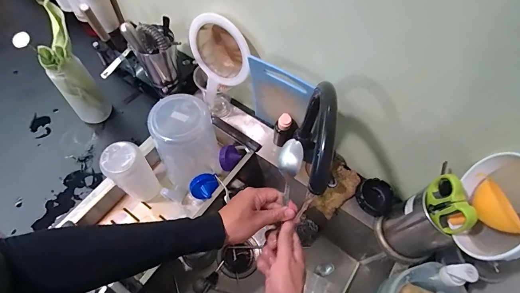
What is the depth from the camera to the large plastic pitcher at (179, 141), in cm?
62.4
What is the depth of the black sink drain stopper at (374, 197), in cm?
62.5
